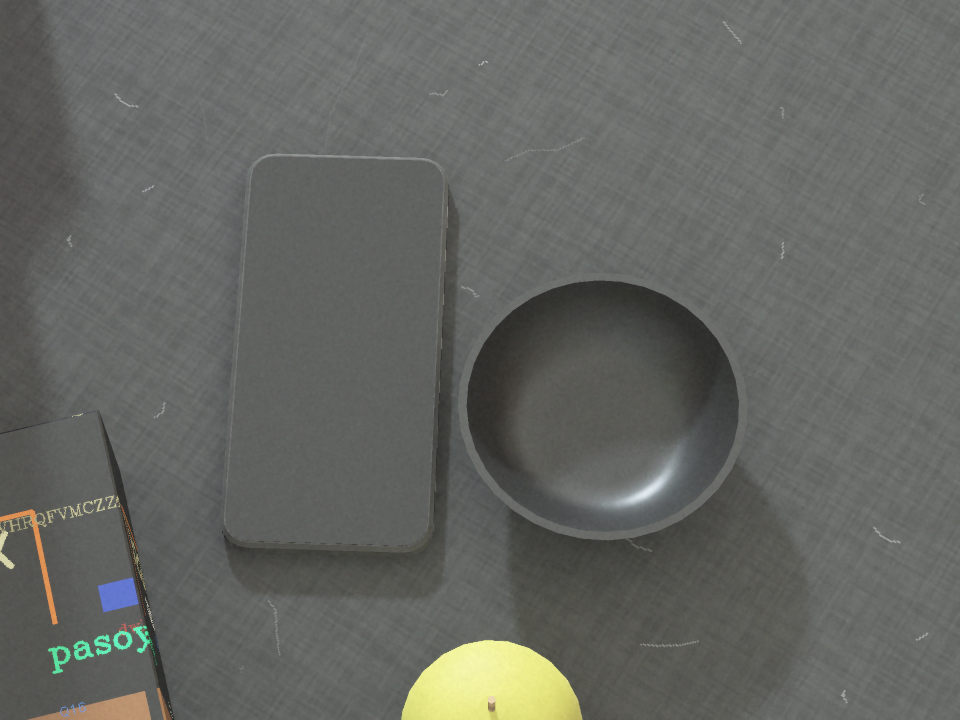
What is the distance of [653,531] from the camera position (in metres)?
0.962

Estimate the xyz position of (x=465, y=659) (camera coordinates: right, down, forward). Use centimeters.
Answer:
(-0.5, 9.9, 92.3)

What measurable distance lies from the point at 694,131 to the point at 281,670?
26.0 cm

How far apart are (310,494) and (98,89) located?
18.9cm

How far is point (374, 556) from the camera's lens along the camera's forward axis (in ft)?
3.250

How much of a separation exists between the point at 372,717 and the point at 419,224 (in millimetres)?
187

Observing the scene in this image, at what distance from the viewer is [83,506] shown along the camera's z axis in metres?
0.935

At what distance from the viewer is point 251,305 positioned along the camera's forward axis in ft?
3.349

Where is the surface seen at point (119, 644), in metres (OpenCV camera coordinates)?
(-0.118, 0.093, 0.916)

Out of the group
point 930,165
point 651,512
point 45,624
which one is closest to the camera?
point 45,624

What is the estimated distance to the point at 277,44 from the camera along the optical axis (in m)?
1.074

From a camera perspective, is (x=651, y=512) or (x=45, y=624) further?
(x=651, y=512)

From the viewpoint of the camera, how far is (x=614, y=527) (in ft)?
3.198

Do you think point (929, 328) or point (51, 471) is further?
point (929, 328)

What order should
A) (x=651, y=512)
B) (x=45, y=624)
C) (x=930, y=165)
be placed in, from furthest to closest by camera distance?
(x=930, y=165), (x=651, y=512), (x=45, y=624)

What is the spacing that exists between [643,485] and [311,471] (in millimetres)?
118

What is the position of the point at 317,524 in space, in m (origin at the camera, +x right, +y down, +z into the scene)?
(-0.057, 0.058, 0.987)

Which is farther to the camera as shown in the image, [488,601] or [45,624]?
[488,601]

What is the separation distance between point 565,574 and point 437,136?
181 millimetres

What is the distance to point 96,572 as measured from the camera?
36.45 inches

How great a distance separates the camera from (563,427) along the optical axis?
3.299ft

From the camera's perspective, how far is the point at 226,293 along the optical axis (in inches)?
40.62

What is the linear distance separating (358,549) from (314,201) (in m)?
0.138
